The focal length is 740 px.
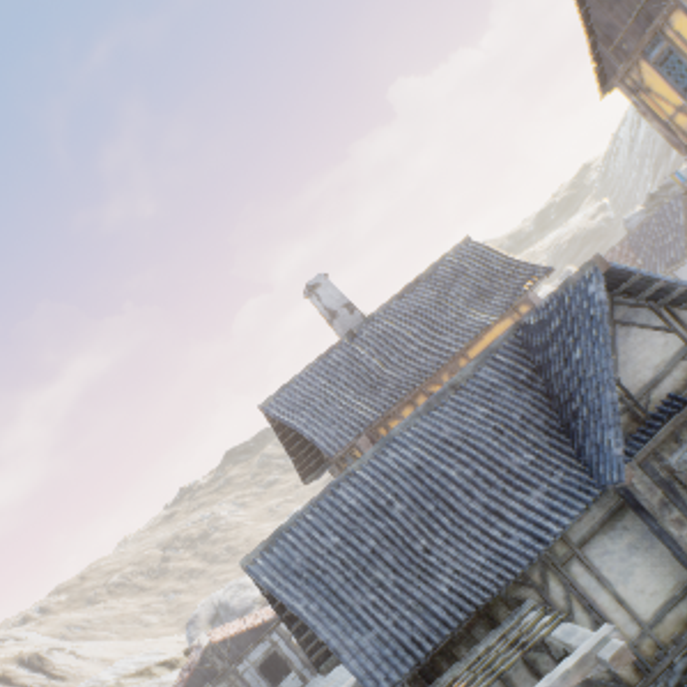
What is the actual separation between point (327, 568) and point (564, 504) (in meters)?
4.24

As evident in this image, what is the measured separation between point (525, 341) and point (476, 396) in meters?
1.68

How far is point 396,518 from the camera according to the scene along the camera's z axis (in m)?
13.5

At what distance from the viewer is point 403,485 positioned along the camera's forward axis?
14.0m

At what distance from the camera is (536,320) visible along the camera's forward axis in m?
15.6

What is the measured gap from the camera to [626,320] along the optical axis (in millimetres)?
14343

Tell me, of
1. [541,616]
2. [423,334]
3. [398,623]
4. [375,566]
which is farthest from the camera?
[423,334]

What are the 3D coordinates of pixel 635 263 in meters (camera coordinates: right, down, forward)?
(18.85, -4.68, 52.40)

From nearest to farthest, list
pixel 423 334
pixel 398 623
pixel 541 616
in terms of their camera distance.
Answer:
pixel 541 616 → pixel 398 623 → pixel 423 334

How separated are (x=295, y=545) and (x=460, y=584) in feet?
10.6

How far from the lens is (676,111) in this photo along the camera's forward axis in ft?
76.0

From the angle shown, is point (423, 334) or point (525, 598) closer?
point (525, 598)

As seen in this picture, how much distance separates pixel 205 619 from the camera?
2168 inches

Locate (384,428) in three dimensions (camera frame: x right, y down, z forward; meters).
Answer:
(1.22, 2.85, 23.48)

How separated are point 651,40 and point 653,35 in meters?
0.23

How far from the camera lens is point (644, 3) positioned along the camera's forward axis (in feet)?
72.0

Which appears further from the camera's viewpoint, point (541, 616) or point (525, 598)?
point (525, 598)

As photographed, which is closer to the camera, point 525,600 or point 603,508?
point 525,600

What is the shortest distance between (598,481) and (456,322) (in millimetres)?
13115

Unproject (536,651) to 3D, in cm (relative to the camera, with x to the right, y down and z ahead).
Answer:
(292, 475, 1098)

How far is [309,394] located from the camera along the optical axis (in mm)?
24878

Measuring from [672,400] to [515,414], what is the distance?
8.74 feet

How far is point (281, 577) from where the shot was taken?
1309 cm
